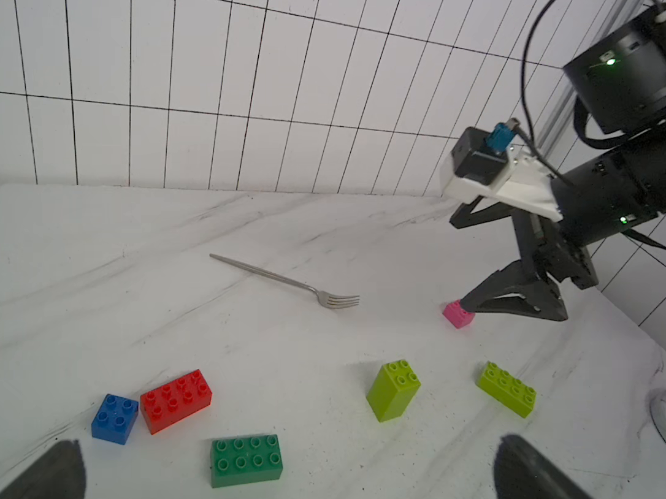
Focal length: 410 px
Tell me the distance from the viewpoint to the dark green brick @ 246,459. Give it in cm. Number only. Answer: 37.1
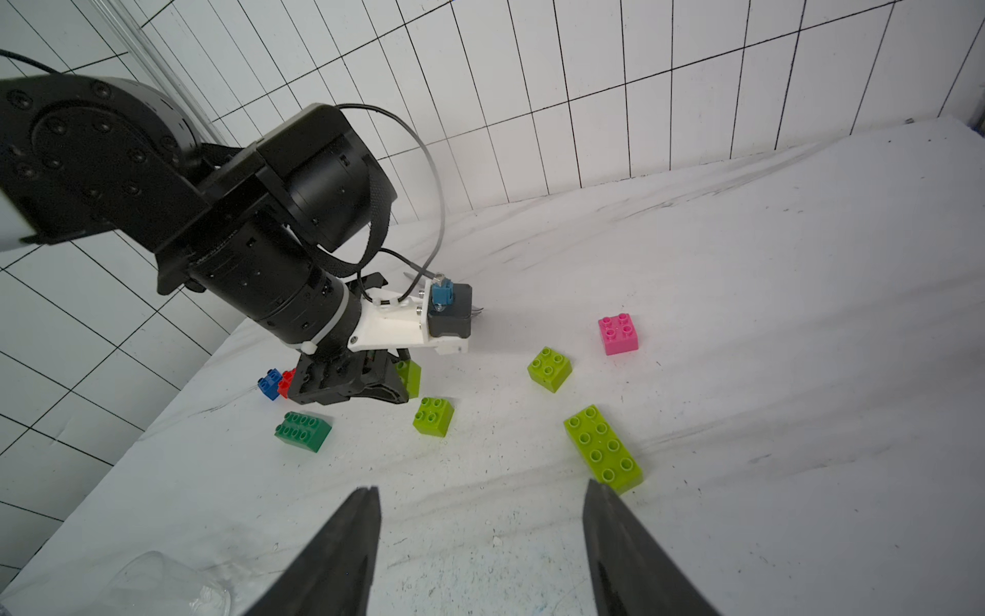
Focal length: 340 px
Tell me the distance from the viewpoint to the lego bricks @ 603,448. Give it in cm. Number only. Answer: 28.1
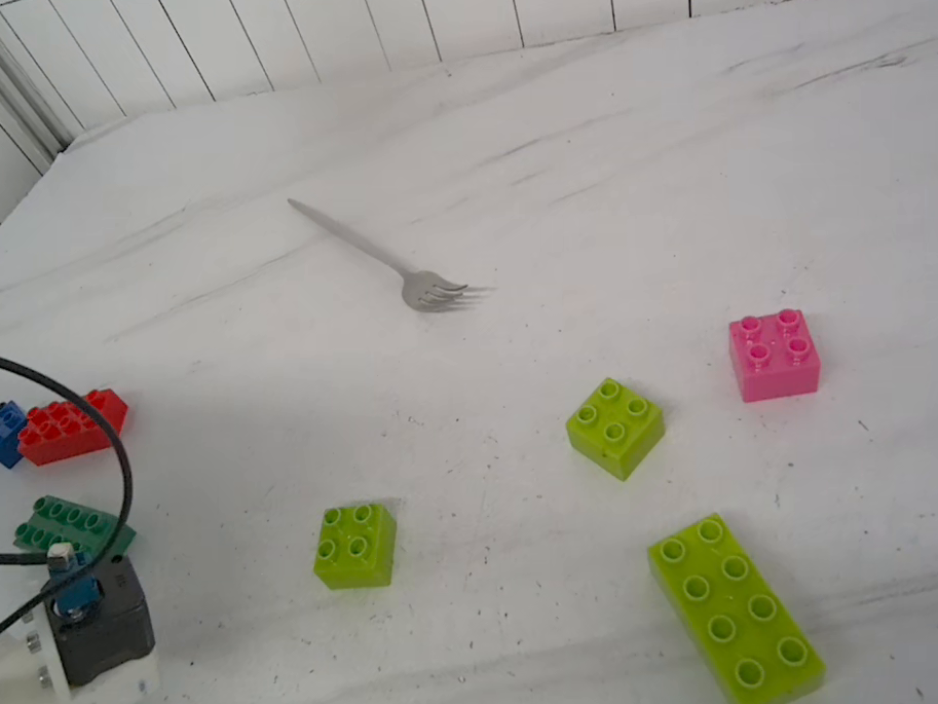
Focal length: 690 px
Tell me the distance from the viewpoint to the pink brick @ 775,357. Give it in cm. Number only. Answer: 31.1
